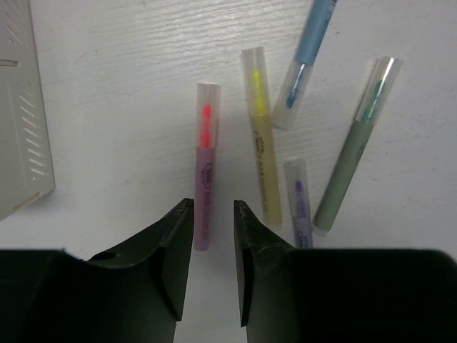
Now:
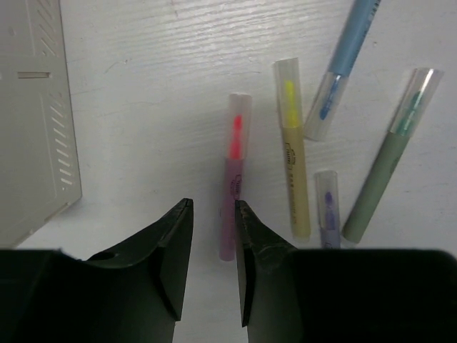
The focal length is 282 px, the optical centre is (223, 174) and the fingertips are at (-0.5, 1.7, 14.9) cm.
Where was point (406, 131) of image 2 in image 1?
[370, 118]
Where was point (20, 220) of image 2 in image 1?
out of view
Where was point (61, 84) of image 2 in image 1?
[31, 73]
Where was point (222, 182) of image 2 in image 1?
[194, 171]
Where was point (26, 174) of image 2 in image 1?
out of view
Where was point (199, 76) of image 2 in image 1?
[168, 67]
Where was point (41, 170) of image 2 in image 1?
[9, 158]
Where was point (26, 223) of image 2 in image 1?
out of view
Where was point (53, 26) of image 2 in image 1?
[20, 15]
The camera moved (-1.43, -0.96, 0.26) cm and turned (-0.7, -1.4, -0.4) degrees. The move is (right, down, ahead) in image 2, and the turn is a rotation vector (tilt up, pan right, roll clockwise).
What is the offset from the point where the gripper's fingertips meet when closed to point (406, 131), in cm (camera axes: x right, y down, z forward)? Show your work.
Match in image 1: (370, 118)
Lens distortion: small
Without the rotation = (370, 118) rotated by (0.7, 1.4, 0.4) degrees = (380, 115)
Shift in x = 380 - 406 = -26 px
Pixels from centre = 380 - 223 = 157 px
Depth = (focal length · move right - pixels from centre · move ahead) / shift = (282 · (-1.43) - 157 · 0.26) / (-26) = (-403.26 - 40.82) / (-26) = -444.08 / (-26) = 17.1 cm
Right of the camera ≈ 11.3 cm
Down from the camera ≈ -2.7 cm
Offset = (right, down, depth) - fingertips = (11.3, -2.7, 17.1) - (-0.5, 1.7, 14.9) = (11.8, -4.4, 2.2) cm
Between the fingers? no
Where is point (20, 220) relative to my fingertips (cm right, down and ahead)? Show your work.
Match in image 1: out of view, so can't triangulate
Estimated depth ≈ 14.1 cm
Right of the camera ≈ -10.3 cm
Down from the camera ≈ 2.4 cm
Offset = (right, down, depth) - fingertips = (-10.3, 2.4, 14.1) - (-0.5, 1.7, 14.9) = (-9.8, 0.7, -0.8) cm
Between the fingers? no
